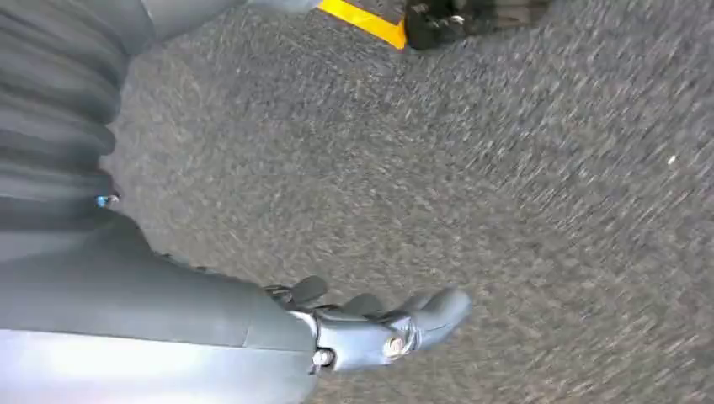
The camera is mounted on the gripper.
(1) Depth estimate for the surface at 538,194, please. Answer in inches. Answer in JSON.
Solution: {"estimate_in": 16.3}
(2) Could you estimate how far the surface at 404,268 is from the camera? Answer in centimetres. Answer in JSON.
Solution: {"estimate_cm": 51.8}
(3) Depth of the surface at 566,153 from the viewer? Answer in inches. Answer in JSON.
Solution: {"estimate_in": 15.6}
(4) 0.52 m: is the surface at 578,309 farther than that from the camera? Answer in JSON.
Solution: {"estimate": false}
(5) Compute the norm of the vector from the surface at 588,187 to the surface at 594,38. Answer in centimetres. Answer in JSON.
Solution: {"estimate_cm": 15.3}
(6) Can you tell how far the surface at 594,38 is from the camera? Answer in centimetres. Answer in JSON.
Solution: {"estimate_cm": 37.0}
